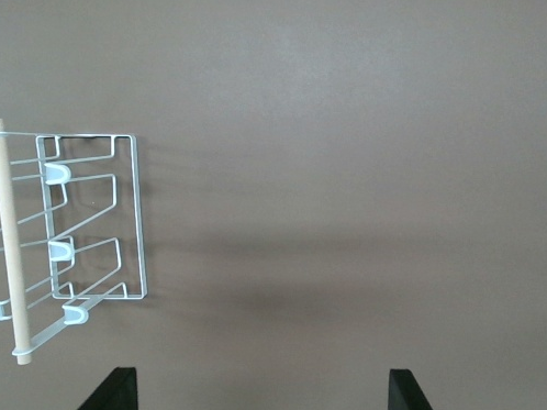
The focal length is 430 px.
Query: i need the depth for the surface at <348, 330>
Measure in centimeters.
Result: 59
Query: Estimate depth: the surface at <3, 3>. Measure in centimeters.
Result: 56
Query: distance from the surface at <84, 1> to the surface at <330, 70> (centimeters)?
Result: 32
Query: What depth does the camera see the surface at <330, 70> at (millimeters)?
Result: 534
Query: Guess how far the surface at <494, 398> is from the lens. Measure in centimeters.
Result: 58
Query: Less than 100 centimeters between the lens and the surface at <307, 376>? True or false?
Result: true
